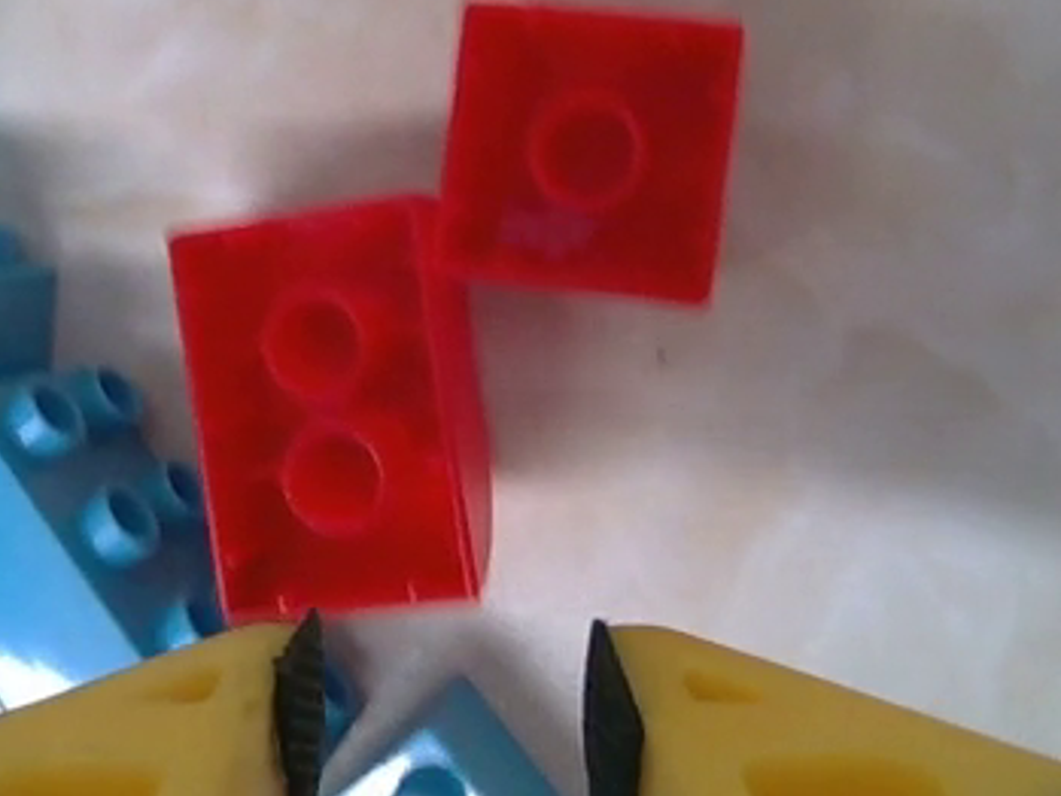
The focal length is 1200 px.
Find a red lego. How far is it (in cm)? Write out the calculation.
Position in the image: (591, 126)
Edge pixels: (447, 134), (728, 165)
Apparent span = sqrt((728 - 447)^2 + (165 - 134)^2) = 283 px
Physical span ≈ 3.1 cm
Depth = focal length * physical span / apparent span = 1200 * 3.1 / 283 = 13.1 cm
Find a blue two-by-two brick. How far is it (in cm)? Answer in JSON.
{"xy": [53, 539], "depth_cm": 13.8}
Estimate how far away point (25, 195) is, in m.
0.174
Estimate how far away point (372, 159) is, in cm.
16.3
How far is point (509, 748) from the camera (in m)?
0.156
